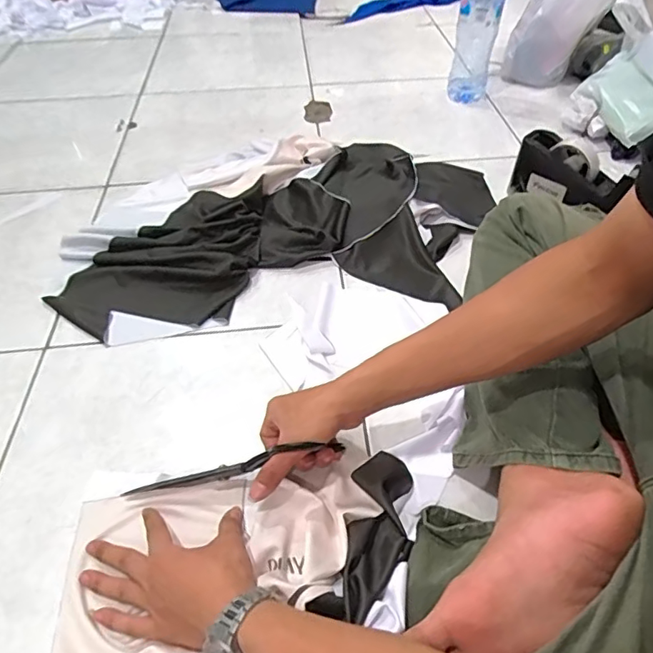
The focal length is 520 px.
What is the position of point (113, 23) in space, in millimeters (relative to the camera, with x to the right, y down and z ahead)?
(-622, -889, 1588)

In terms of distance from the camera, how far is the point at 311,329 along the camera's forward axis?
677mm

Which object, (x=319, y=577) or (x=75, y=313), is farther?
(x=75, y=313)

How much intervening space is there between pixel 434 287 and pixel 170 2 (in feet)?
4.866

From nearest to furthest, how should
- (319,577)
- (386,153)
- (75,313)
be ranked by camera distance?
(319,577), (75,313), (386,153)

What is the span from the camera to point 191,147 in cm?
105.6

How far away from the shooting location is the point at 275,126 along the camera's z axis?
3.605 ft

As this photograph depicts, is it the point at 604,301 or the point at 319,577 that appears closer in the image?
the point at 604,301

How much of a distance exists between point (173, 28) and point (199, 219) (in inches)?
39.74

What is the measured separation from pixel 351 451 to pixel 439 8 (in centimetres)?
153.2

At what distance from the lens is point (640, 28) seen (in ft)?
3.392

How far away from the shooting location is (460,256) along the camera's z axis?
0.777 metres

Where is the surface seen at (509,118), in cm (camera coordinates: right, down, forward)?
(39.0, -44.1, 110.3)

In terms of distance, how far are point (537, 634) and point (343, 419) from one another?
226 mm

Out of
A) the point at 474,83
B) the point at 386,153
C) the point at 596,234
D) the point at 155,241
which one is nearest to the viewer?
the point at 596,234

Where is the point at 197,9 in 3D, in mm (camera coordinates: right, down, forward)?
(-383, -949, 1610)

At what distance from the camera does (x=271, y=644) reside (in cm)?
34.7

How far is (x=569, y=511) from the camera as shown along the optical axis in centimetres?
38.6

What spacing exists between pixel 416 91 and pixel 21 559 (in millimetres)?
1134

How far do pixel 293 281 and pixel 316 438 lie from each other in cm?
32.6

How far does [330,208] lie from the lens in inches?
31.68

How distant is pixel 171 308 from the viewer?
2.380 ft
